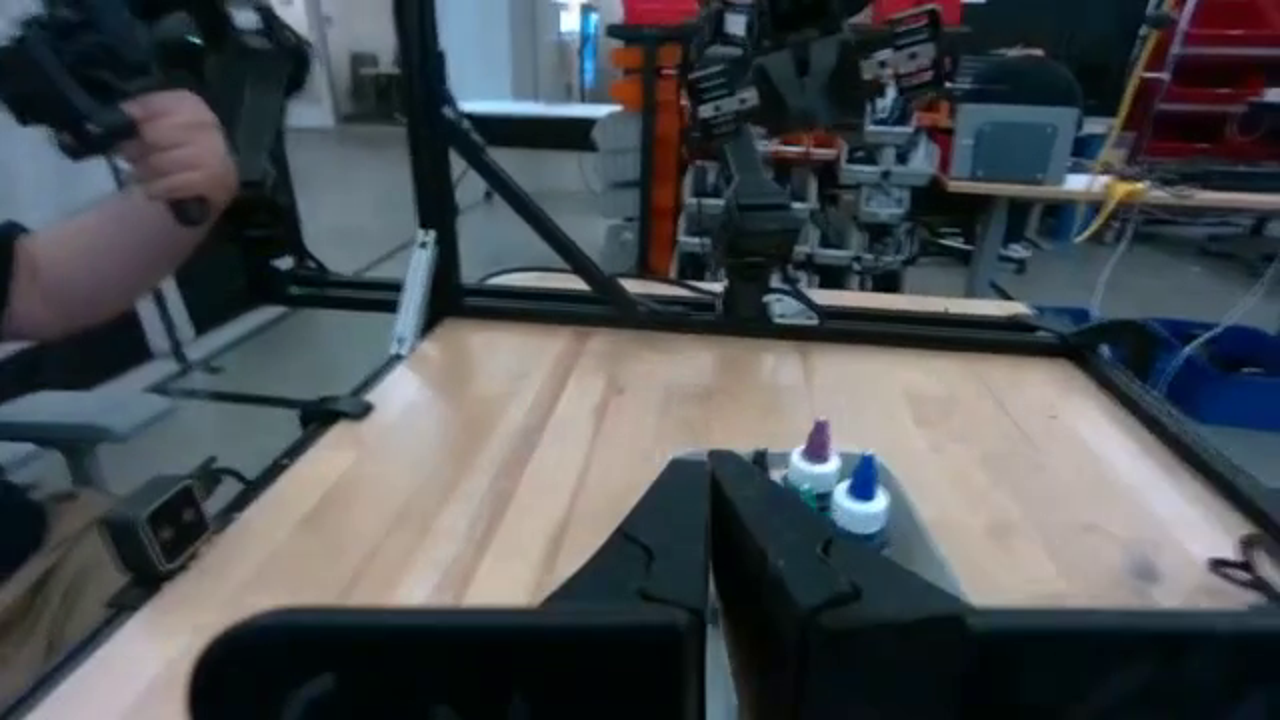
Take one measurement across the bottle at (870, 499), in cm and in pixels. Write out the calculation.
Physical size: about 2.9 cm
Edge pixels: (833, 496), (891, 502)
Apparent size = sqrt((891 - 833)^2 + (502 - 496)^2) = 58 px
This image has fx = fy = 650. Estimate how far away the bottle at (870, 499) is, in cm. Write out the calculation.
Distance from the camera = focal length * physical size / apparent size = 650 * 2.9 / 58 = 32.5 cm
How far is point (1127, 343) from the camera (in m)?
0.696
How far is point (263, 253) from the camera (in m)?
0.777
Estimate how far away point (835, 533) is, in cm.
7.2
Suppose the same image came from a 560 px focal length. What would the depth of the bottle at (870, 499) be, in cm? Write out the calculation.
Distance from the camera = focal length * physical size / apparent size = 560 * 2.9 / 58 = 28.0 cm
